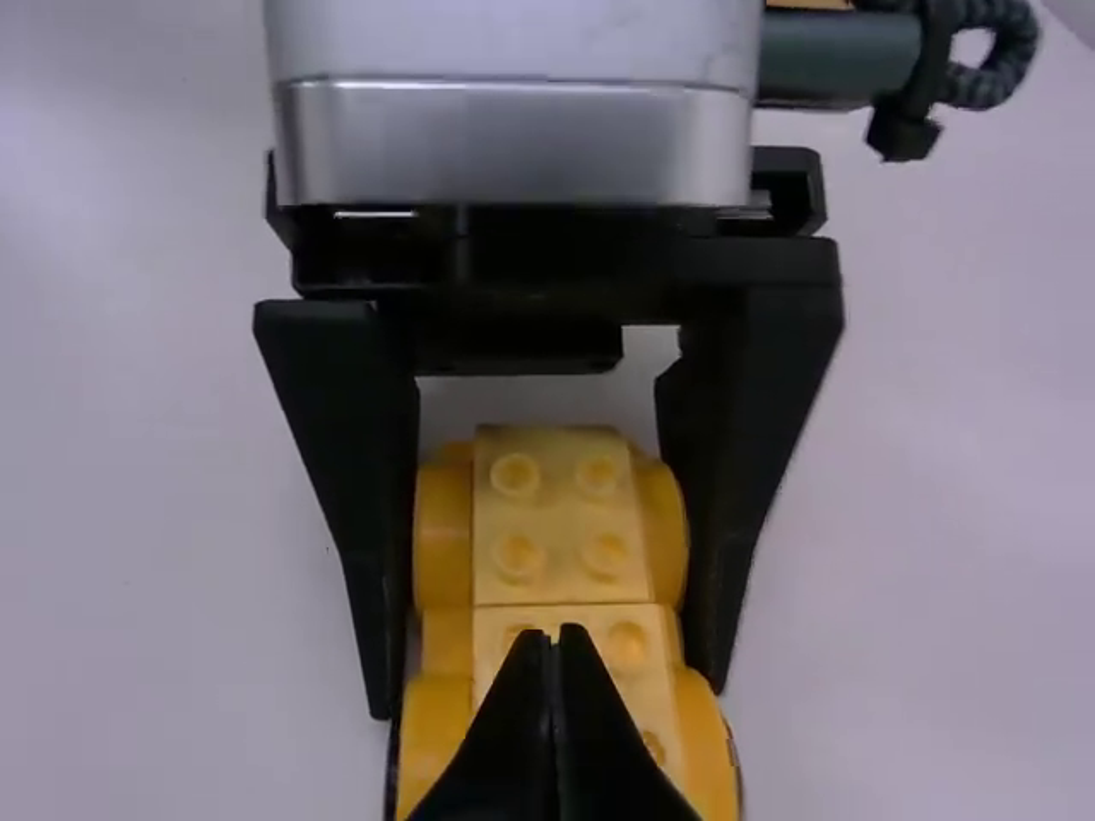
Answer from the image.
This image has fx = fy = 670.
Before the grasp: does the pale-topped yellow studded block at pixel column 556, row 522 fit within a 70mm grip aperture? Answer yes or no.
Yes.
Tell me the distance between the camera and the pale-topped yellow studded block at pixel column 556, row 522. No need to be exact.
128mm.
